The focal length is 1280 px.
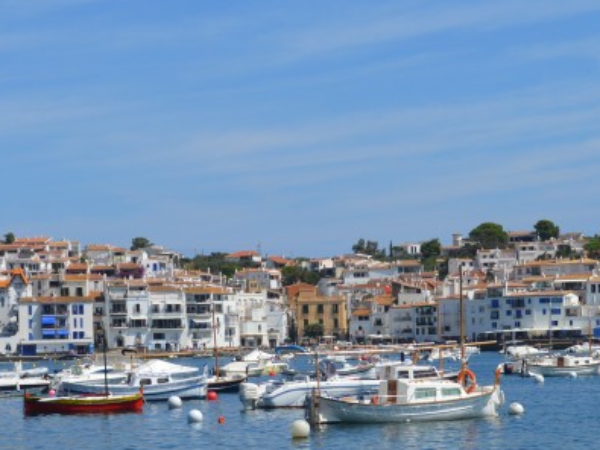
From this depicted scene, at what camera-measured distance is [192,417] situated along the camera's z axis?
1917 inches

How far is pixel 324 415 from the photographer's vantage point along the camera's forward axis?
4488 centimetres

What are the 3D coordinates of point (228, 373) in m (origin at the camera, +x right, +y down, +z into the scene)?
(-3.95, 8.22, 70.53)

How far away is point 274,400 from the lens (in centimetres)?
5519

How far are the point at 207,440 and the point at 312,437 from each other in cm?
366

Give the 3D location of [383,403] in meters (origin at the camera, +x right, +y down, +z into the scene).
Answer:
(2.93, 6.28, 44.63)

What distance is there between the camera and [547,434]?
139 feet

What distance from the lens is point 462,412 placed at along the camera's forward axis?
46649mm

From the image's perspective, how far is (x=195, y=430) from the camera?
46390 mm

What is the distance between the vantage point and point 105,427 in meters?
48.9

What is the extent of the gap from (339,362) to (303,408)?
13.2 m

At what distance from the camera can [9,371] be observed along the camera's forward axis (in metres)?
77.3

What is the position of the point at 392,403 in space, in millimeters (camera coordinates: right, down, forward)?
(3256, 6284, 44690)

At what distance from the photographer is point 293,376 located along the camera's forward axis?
220ft
